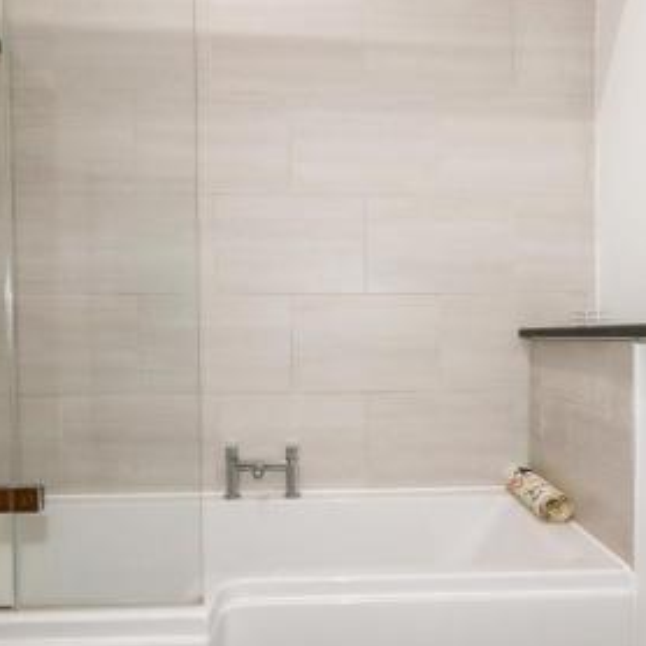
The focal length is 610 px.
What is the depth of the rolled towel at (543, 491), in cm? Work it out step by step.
Endpoints: (509, 473), (570, 520)
Real span ≈ 21.9 cm
Apparent span = √((570 - 509)² + (520 - 473)²) = 77 px
Depth = focal length · real span / apparent span = 610 · 21.9 / 77 = 173.5 cm
